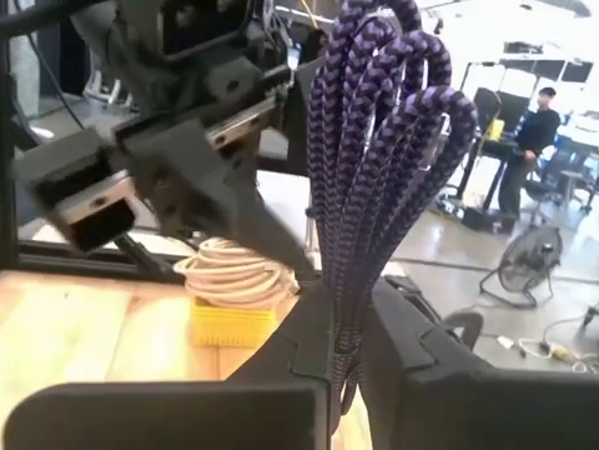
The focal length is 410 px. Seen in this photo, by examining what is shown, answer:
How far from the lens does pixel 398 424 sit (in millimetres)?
64

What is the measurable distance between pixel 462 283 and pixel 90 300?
310.9cm

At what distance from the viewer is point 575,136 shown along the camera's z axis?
15.255 ft

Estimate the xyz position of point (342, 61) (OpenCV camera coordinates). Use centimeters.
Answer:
(0.9, -3.5, 8.7)

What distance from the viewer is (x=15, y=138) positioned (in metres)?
0.575

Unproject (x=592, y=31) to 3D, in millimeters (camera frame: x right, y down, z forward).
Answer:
(3192, -2103, 4391)

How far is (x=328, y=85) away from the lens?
0.089 metres

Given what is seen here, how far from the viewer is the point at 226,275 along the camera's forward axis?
0.536 meters

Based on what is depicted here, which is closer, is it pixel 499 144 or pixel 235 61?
pixel 235 61

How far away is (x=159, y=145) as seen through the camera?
16.1cm

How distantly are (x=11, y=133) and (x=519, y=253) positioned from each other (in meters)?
3.306

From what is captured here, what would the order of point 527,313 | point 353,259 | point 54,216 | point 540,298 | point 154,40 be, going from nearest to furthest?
1. point 353,259
2. point 54,216
3. point 154,40
4. point 527,313
5. point 540,298

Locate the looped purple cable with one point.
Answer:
[373,149]

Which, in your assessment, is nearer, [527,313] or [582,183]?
[527,313]

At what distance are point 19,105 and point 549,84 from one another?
5408 millimetres

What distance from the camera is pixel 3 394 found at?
0.433 m

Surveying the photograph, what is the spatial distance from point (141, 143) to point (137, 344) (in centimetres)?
45.6

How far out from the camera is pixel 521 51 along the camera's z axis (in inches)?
184.52
